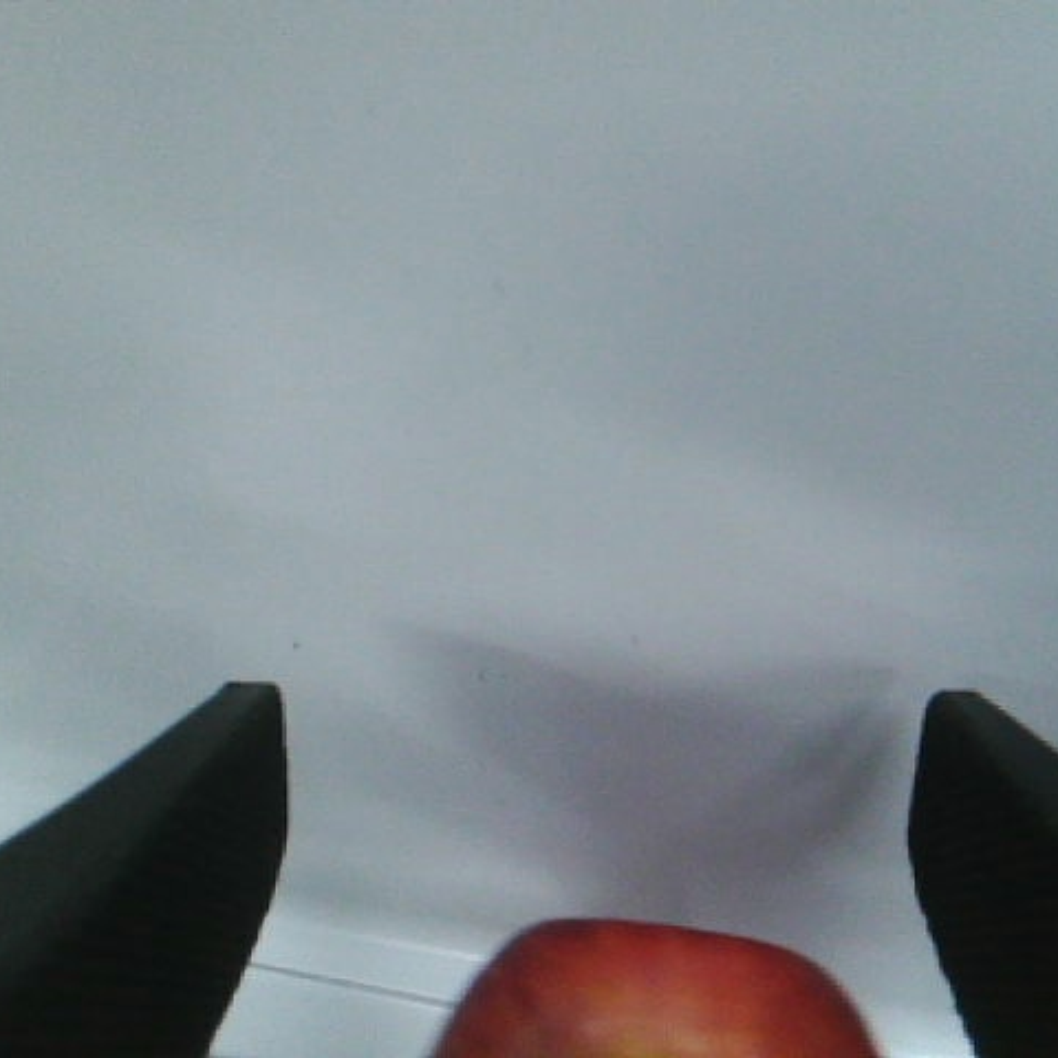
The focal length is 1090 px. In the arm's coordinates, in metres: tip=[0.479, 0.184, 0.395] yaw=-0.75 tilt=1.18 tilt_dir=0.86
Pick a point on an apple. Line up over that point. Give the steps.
Apple: at (655, 995)
Spot straight below the gripper: (633, 952)
Error right in the image ≈ 0.003 m
Error up in the image ≈ -0.006 m
Image right, in the arm's axes = (cos(yaw), sin(yaw)) = (cos(-0.75), sin(-0.75)) = (0.732, -0.682)
Image up, in the arm's axes = (-sin(yaw), cos(yaw)) = (0.682, 0.732)
Move = error right * image right + error up * image up = 0.003 * (0.732, -0.682) + (-0.006) * (0.682, 0.732) = (-0.002, -0.006) m
New position = tip + move = (0.479, 0.184) + (-0.002, -0.006) = (0.477, 0.178) m
Length of the move = sqrt((-0.002)^2 + (-0.006)^2) = 0.006 m
Already lined up (within 0.02 m)? 0.006 < 0.02, so yes
